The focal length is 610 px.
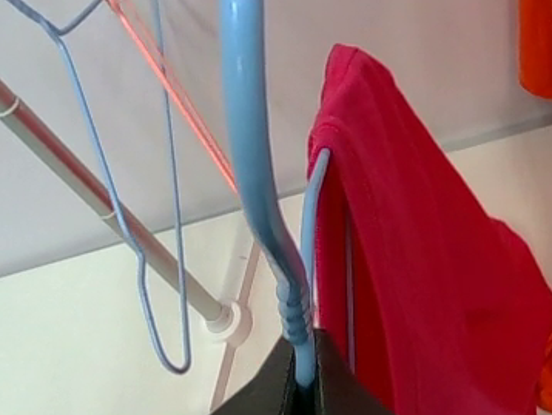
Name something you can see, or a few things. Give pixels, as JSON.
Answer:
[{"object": "light-blue plastic hanger", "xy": [255, 124]}]

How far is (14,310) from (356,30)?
66.3 centimetres

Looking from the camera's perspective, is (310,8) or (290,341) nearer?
(290,341)

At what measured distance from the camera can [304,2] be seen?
619 mm

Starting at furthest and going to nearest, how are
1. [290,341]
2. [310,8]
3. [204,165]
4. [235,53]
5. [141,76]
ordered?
[204,165], [141,76], [310,8], [290,341], [235,53]

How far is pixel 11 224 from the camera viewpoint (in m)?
0.902

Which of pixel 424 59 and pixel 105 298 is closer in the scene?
pixel 424 59

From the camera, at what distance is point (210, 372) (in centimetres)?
69.1

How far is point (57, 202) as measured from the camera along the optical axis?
2.828 feet

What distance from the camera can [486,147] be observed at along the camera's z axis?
0.731 m

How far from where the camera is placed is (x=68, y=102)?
2.371ft

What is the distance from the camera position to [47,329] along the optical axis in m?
0.877

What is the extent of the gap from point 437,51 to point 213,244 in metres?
0.380

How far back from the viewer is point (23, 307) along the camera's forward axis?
929mm

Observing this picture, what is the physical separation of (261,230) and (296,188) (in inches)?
29.00

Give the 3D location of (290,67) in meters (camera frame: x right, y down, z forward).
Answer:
(0.017, -0.152, 0.679)

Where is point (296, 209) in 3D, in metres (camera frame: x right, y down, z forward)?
(0.028, 0.003, 0.804)

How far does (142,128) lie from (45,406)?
1.264ft
